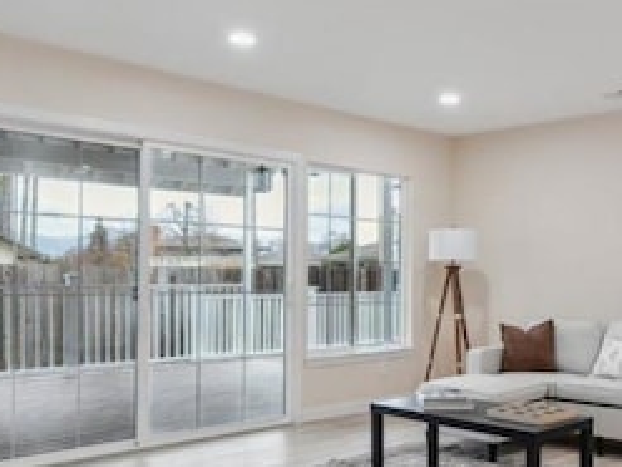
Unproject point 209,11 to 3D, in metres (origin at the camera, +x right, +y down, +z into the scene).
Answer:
(-0.51, -1.14, 4.00)

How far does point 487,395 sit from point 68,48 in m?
3.35

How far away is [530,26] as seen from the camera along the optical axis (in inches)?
159

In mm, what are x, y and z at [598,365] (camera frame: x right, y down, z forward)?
(2055, 939, 5123)

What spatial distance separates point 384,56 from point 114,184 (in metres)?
1.92

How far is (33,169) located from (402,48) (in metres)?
2.33

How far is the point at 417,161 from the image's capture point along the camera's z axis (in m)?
6.84

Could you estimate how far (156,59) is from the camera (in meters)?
4.92

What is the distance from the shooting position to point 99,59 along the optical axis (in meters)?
4.91

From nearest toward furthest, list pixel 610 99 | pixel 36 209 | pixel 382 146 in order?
pixel 36 209, pixel 610 99, pixel 382 146

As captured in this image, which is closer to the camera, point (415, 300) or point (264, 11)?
point (264, 11)

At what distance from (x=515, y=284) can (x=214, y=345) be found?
2.81m

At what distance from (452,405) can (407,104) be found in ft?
9.24

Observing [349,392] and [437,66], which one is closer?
[437,66]

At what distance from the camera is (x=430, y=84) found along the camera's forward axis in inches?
209

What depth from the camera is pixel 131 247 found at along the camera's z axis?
5036 mm

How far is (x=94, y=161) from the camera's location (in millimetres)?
4935

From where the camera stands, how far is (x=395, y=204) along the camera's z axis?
22.3ft

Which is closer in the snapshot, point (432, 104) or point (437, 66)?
point (437, 66)

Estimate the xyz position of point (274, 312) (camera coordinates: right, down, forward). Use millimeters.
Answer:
(-257, 612, 5776)

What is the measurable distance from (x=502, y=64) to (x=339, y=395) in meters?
2.93

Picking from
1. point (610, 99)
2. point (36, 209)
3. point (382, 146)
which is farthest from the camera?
point (382, 146)

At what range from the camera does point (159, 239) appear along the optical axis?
515 cm
